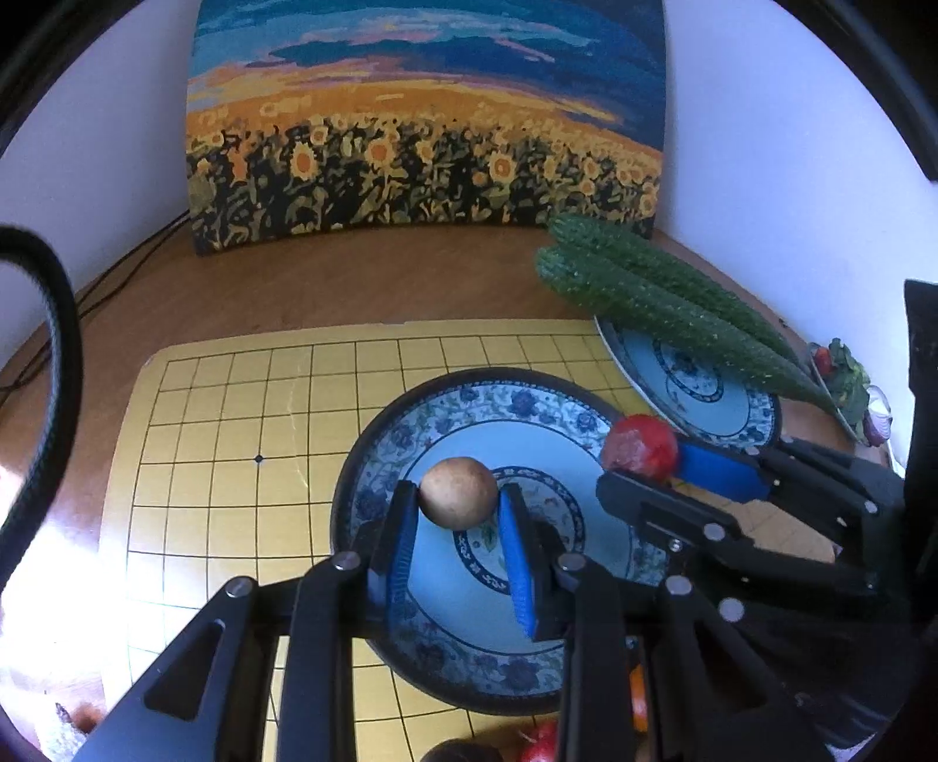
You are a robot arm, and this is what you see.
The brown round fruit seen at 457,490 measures 2.6 cm across.
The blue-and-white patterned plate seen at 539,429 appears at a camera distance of 16.6 cm.
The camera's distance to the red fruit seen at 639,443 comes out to 11.2 cm.
